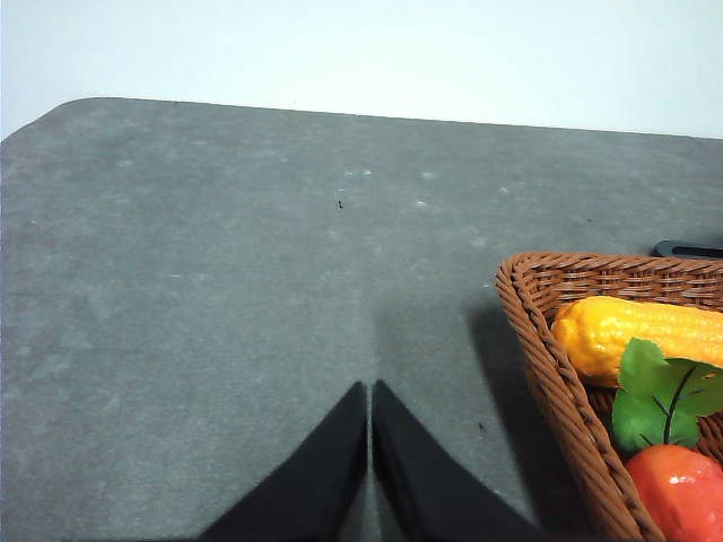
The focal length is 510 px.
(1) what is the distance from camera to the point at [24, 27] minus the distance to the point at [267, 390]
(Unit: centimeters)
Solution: approximately 35.6 cm
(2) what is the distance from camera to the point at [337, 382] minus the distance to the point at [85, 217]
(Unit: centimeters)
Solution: approximately -12.7 cm
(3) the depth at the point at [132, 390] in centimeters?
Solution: approximately 27.5 cm
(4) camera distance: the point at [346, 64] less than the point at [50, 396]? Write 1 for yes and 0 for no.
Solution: 0
